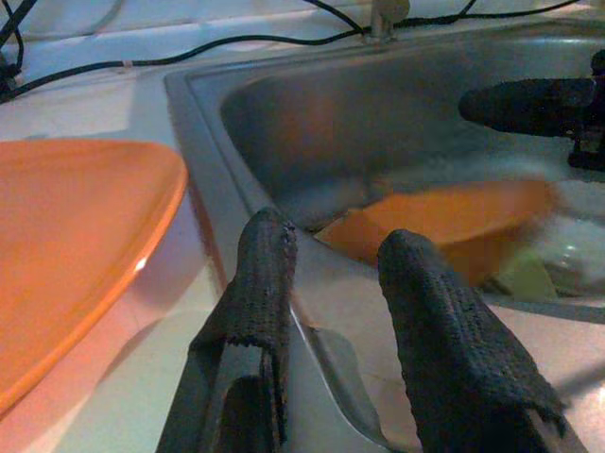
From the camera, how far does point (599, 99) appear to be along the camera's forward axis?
0.190 m

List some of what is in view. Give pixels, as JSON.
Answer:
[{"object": "counter plate", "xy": [66, 245]}]

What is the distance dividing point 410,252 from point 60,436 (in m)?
0.108

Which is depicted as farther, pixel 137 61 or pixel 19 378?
pixel 137 61

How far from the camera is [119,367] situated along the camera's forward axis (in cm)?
12.4

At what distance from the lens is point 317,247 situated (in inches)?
5.87

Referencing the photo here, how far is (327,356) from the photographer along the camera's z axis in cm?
11.0

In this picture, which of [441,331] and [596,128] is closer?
[441,331]

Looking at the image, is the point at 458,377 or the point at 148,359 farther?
the point at 148,359

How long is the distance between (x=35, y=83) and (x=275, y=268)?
0.412 m

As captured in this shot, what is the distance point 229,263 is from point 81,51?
0.378 meters

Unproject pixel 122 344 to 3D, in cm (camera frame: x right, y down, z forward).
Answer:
(-6.2, 3.9, 13.0)

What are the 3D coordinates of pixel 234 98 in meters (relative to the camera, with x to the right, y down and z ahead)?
(-0.064, -0.124, 0.354)

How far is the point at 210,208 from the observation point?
0.629 ft

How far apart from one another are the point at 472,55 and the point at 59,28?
0.465 metres

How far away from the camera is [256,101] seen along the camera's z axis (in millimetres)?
380

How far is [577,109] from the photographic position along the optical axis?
197 millimetres

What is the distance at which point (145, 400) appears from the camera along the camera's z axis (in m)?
0.114
